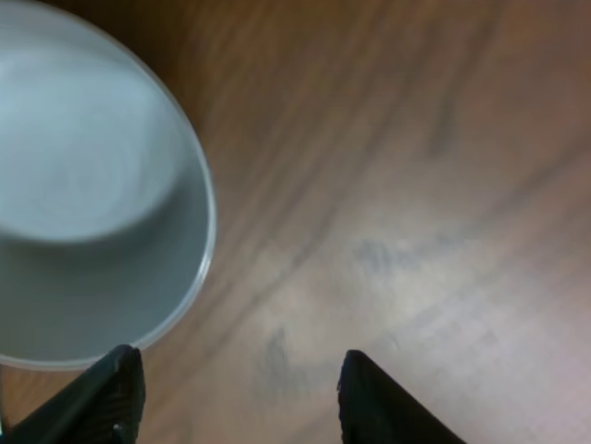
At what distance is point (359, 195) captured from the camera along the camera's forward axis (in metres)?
0.19

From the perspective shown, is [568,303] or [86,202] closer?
[86,202]

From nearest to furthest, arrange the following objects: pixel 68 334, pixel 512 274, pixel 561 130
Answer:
pixel 68 334 < pixel 561 130 < pixel 512 274

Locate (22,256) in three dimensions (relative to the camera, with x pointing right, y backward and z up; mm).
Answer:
(-116, -177, -15)

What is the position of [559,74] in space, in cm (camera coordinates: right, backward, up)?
(9.6, -17.8, 5.4)

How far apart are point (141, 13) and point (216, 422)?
0.631ft

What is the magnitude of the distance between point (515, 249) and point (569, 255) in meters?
0.02

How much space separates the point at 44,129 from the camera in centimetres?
16.2

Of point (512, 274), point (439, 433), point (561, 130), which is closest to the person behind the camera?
point (439, 433)

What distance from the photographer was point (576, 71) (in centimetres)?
17.8

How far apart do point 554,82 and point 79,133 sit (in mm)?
180

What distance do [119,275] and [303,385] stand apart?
10.4 centimetres

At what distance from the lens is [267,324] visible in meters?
0.21

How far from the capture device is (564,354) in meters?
0.23

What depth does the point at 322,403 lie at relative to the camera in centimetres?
22.7

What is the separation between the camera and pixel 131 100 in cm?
16.2

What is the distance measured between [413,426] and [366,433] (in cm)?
2.0

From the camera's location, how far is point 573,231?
20.4 centimetres

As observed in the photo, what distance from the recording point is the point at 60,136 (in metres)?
0.16

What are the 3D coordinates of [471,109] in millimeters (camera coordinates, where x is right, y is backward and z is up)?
(66, -179, 42)

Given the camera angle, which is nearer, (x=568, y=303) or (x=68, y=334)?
(x=68, y=334)

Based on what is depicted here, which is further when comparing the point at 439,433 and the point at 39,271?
the point at 39,271

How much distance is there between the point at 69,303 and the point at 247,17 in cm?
13.2
